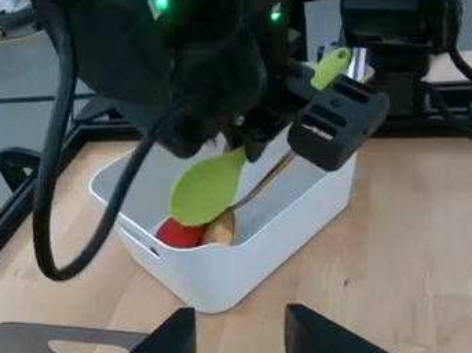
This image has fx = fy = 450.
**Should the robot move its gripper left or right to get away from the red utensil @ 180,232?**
Right

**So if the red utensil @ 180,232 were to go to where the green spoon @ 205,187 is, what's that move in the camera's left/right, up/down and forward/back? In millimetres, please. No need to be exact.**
19mm to the right, 33mm up, 33mm back

